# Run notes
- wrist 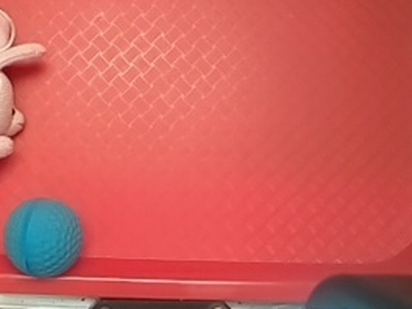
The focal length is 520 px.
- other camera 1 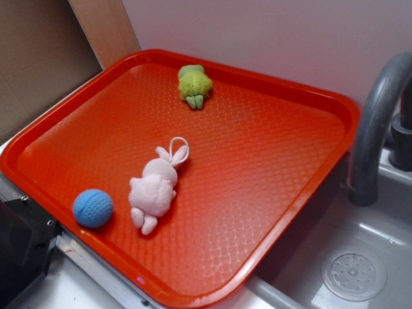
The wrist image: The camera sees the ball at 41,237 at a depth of 262 millimetres.
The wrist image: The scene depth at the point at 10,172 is 286 millimetres.
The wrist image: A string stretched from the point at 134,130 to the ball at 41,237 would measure 84 millimetres.
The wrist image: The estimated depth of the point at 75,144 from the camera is 295 millimetres.
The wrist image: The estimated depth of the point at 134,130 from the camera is 303 millimetres.
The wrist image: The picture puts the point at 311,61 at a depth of 329 millimetres.
